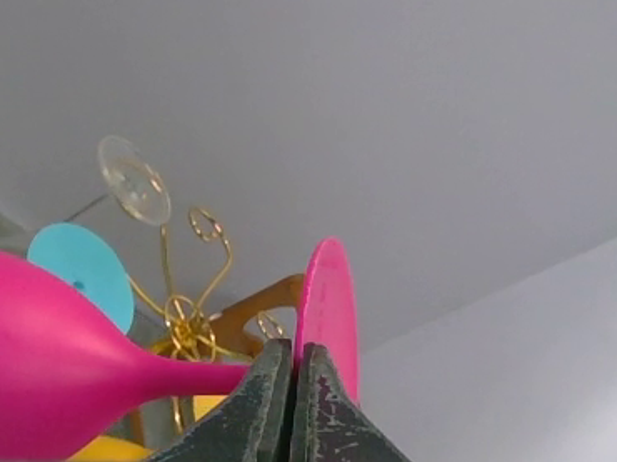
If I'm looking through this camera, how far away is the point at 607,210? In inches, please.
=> It's 40.1 in away.
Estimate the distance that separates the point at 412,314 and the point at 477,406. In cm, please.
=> About 19.7 cm.
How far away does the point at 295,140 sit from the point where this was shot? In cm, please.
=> That's 85.4 cm.
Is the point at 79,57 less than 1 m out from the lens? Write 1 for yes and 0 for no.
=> 1
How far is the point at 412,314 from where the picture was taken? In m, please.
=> The point at 412,314 sits about 1.134 m away.
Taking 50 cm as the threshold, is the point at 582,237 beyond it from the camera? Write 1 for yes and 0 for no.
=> 1
